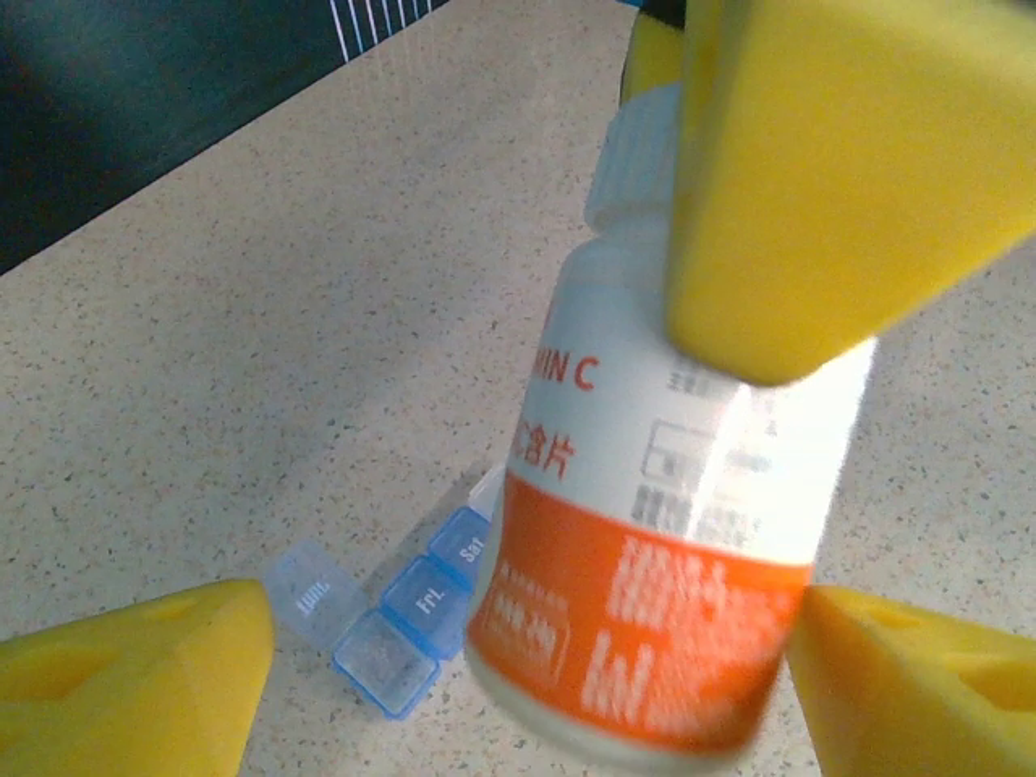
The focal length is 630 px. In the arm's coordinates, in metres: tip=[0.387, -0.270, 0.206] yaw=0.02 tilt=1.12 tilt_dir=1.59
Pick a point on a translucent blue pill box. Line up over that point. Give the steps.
Translucent blue pill box: at (405, 615)
Going straight down, the gripper lands at: (526, 619)
Error right in the image ≈ -0.049 m
Error up in the image ≈ 0.050 m
Image right, in the arm's axes = (cos(yaw), sin(yaw)) = (cos(0.02), sin(0.02)) = (1.000, 0.020)
Image up, in the arm's axes = (-sin(yaw), cos(yaw)) = (-0.020, 1.000)
Move = error right × image right + error up × image up = -0.049 × (1.000, 0.020) + 0.050 × (-0.020, 1.000) = (-0.050, 0.049) m
Goal = tip + move = (0.387, -0.270) + (-0.050, 0.049) = (0.337, -0.221) m
Length of the move = √((-0.050)² + 0.049²) = 0.070 m
Lined up before moving (within 0.02 m)? 0.070 ≥ 0.02, so no
